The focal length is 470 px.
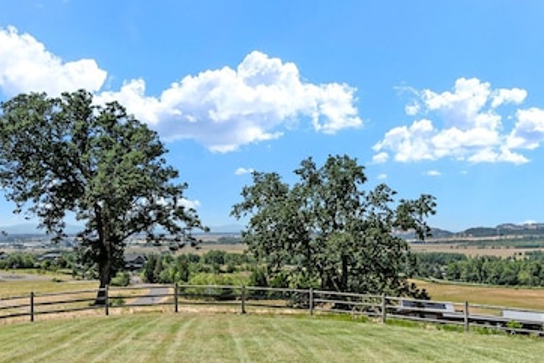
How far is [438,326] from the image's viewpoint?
17.4 meters

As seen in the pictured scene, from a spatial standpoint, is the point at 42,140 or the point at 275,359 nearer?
the point at 275,359

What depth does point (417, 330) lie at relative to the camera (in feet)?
51.5

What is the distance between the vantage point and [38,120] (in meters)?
22.4

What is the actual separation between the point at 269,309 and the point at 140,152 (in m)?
10.1

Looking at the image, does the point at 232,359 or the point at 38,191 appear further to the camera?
the point at 38,191

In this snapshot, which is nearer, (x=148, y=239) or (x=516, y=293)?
(x=148, y=239)

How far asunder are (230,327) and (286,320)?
3250mm

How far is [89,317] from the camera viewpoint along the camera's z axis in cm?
1675

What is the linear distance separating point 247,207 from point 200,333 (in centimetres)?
1472

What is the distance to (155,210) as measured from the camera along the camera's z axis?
2427 centimetres

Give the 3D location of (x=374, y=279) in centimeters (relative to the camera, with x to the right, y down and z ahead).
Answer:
(548, 545, 2637)

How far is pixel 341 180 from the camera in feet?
88.1

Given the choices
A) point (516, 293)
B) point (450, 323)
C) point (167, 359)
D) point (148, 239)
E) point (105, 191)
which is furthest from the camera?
point (516, 293)

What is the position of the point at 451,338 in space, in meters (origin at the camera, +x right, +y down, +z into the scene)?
(5.22, 4.69, 14.42)

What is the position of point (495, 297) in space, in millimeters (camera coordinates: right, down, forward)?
(26559, 14359, 60180)

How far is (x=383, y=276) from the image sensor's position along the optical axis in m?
26.4

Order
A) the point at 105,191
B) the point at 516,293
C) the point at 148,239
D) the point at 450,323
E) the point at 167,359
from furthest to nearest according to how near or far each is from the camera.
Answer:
the point at 516,293
the point at 148,239
the point at 105,191
the point at 450,323
the point at 167,359

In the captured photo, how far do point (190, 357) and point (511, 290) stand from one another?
2855 inches

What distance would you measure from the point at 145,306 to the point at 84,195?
21.7 feet

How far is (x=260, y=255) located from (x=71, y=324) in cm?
1298

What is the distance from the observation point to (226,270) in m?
76.1

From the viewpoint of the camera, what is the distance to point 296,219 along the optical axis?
26.0m
